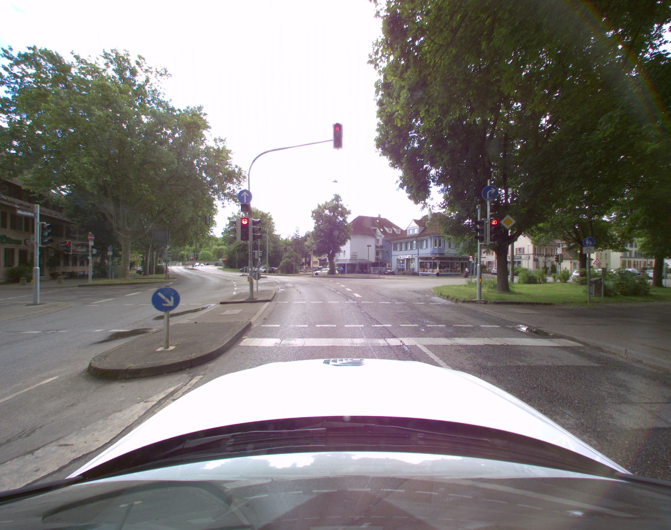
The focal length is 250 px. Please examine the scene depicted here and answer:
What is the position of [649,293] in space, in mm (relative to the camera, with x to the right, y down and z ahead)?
(18028, 1747, 14619)

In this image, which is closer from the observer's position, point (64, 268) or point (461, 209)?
point (461, 209)

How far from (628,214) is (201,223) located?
41715 millimetres

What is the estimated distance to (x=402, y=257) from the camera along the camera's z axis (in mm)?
51322

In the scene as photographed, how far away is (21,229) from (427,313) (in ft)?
115

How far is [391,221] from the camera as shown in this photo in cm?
6682

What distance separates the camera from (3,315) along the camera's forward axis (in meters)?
8.17

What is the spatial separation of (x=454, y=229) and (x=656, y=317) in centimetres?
845

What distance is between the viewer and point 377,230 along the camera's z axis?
205 ft

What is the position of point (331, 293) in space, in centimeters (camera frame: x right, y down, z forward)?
(-48, 160, 1367)

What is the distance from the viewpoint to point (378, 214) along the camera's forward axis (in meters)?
66.9

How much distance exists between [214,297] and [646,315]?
1695 cm

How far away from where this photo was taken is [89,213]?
85.9 ft

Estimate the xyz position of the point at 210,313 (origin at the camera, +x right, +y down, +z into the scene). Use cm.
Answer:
(-423, 159, 817)

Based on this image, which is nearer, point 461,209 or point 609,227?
point 461,209

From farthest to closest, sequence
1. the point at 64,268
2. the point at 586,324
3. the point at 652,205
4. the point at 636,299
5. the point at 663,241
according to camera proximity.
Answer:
the point at 64,268
the point at 663,241
the point at 652,205
the point at 636,299
the point at 586,324

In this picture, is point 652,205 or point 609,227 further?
point 609,227

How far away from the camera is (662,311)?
8.93 m

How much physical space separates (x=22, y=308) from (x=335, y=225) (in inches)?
1158

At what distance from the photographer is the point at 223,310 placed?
28.3 ft

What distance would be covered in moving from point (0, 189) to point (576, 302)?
41.5 m

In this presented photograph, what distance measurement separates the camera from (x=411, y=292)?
14657 mm

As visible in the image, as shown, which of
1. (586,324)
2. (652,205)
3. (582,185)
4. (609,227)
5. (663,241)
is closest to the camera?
(586,324)
